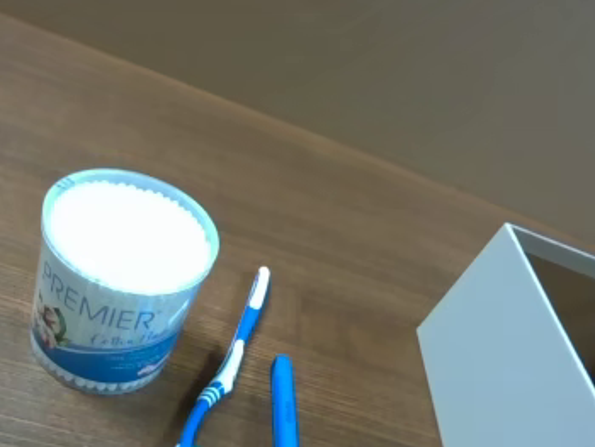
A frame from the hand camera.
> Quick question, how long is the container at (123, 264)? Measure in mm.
107 mm.
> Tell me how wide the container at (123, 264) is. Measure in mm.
68 mm.
